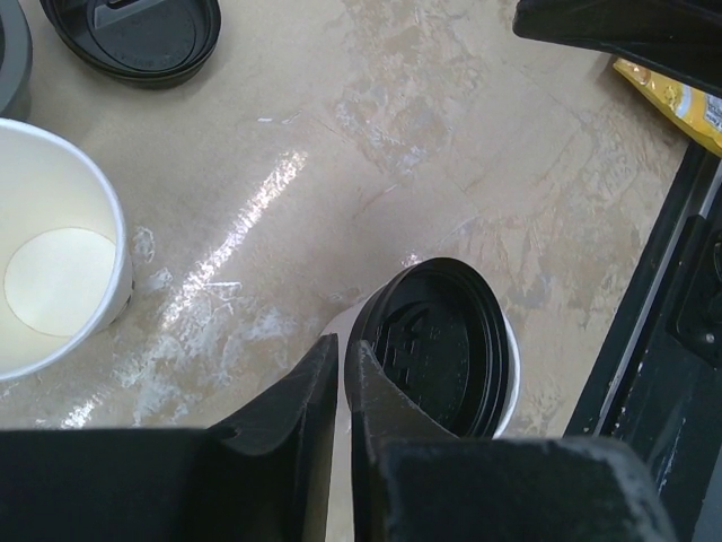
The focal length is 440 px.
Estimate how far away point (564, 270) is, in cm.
37.0
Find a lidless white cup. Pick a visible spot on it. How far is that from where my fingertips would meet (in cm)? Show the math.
Where the fingertips would meet: pixel (343, 347), depth ≈ 14.8 cm
Lidless white cup: pixel (65, 268), depth ≈ 24.1 cm
Forward = object depth - fingertip depth = 24.1 - 14.8 = 9.3 cm
Right of the fingertips ≈ -15.9 cm
Down from the fingertips ≈ -2.8 cm
Straight-line distance = √(forward² + right² + down²) = √(9.3² + (-15.9)² + (-2.8)²) = 18.6 cm
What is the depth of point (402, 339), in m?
0.18
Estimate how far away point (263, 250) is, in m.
0.28
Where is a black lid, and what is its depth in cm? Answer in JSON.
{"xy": [151, 44], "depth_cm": 26.3}
